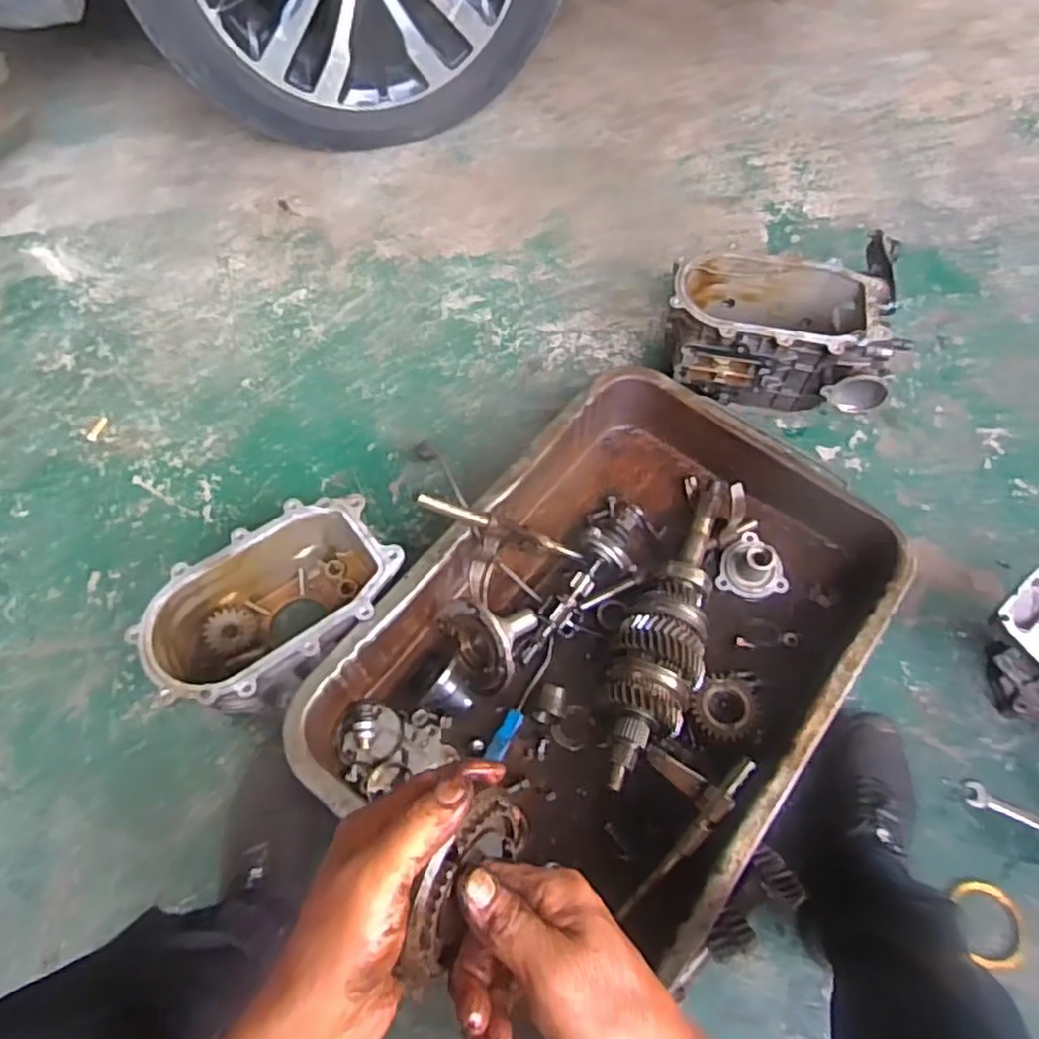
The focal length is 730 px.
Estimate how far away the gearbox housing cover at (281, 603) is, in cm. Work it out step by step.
Edge pixels: (362, 497), (163, 700)
Actual span ~ 32.7 cm
Span in the image = sqrt((362 - 163)**2 + (700 - 497)**2) = 284 px
Distance = focal length * actual span / span in the image = 730 * 32.7 / 284 = 84.1 cm
